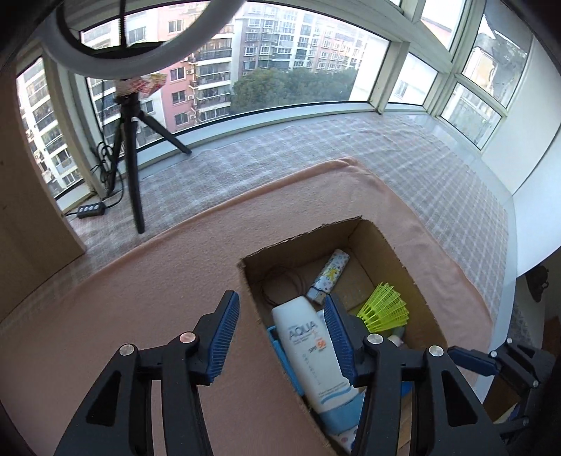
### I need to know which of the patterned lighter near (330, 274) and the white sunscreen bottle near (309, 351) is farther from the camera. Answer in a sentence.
Of the patterned lighter near (330, 274) and the white sunscreen bottle near (309, 351), the more remote from the camera is the patterned lighter.

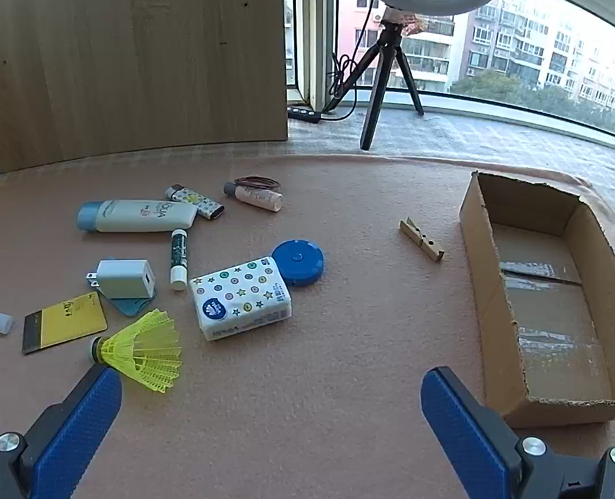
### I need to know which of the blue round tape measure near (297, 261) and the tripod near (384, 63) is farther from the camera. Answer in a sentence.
Of the blue round tape measure near (297, 261) and the tripod near (384, 63), the more remote from the camera is the tripod.

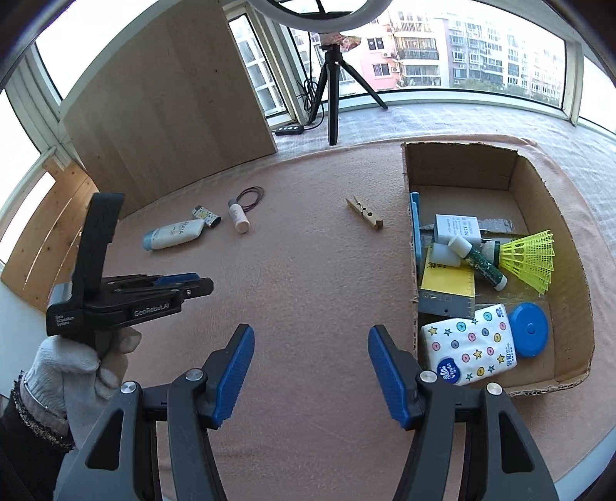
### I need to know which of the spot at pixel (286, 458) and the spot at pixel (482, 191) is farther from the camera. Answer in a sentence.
Of the spot at pixel (286, 458) and the spot at pixel (482, 191), the more remote from the camera is the spot at pixel (482, 191).

